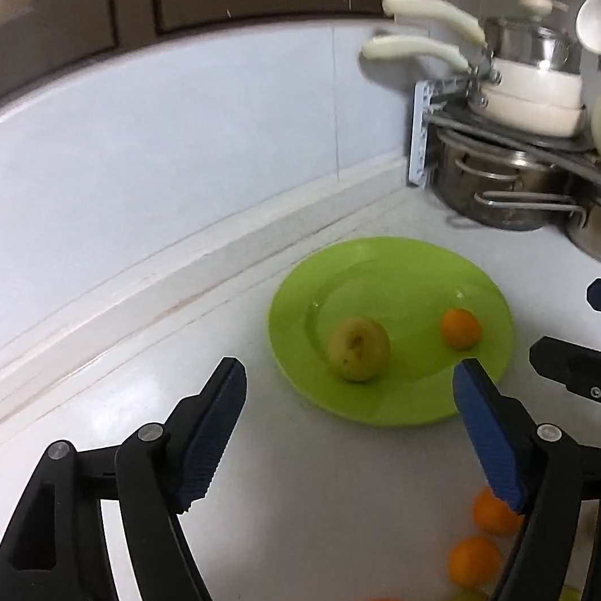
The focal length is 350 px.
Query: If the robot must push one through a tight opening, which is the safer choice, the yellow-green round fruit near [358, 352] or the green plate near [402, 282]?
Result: the yellow-green round fruit
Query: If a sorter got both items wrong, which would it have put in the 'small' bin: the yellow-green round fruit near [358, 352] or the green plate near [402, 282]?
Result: the green plate
